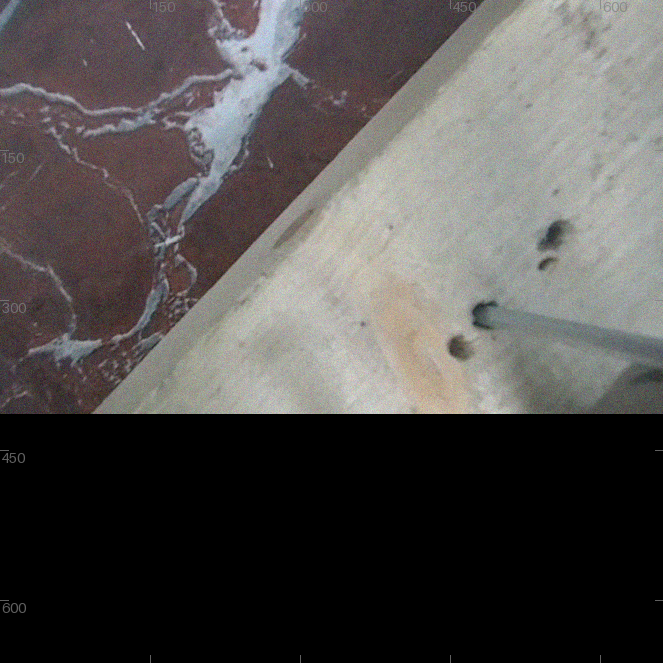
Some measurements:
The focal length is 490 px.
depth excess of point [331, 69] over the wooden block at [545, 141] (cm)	2.7
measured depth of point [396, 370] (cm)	10.7
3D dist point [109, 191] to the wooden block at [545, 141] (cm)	10.1
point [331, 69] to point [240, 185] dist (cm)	4.0
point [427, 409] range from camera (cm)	10.9
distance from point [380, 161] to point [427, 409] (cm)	4.9
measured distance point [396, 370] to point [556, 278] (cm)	3.8
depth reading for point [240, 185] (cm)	13.7
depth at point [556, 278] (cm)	11.9
